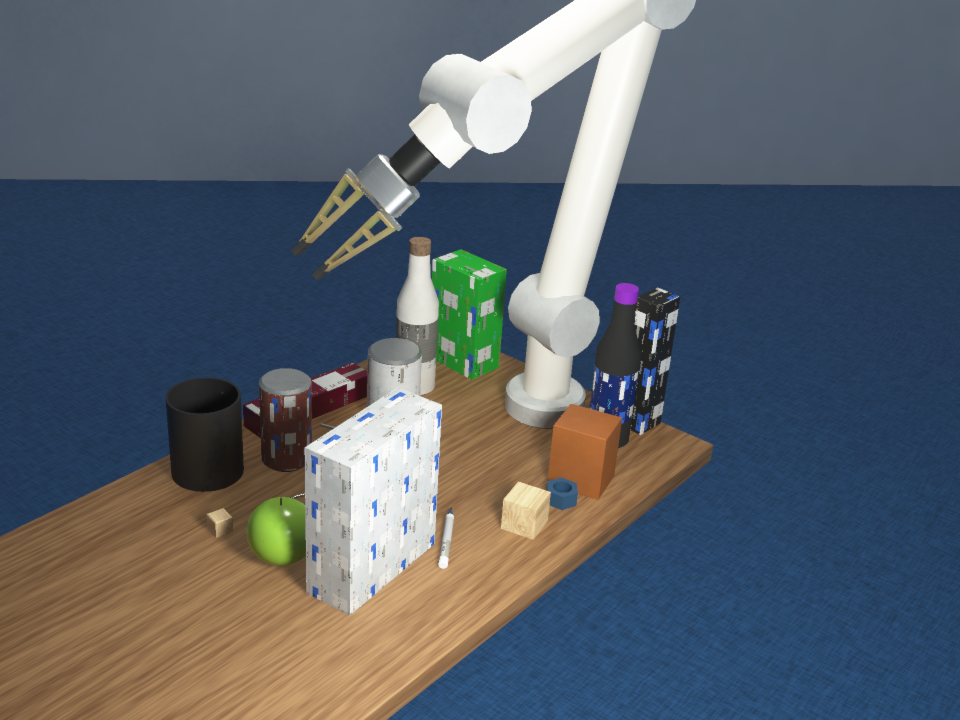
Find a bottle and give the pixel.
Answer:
(618, 362)

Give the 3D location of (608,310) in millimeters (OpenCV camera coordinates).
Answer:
(394, -152, 3635)

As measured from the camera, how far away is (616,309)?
1.56 meters

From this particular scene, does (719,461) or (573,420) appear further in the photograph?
(719,461)

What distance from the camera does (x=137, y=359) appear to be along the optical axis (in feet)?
10.47

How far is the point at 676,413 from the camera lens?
311.4 cm

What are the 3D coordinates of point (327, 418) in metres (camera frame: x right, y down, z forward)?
(-0.214, 0.082, 1.663)

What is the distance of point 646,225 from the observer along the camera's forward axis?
14.020 ft

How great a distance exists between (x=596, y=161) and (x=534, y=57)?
0.769ft

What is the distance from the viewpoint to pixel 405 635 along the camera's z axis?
1283 millimetres

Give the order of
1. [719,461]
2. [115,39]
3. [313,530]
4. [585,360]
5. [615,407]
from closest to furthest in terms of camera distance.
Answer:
[313,530], [615,407], [719,461], [585,360], [115,39]

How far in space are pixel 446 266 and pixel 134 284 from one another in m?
2.10

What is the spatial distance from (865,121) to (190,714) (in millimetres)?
4147

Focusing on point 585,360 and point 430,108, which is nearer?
point 430,108

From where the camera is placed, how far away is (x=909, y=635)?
239.4 centimetres

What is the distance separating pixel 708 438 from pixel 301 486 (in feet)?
5.59

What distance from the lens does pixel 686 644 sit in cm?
233.1

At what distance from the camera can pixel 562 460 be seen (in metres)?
1.52
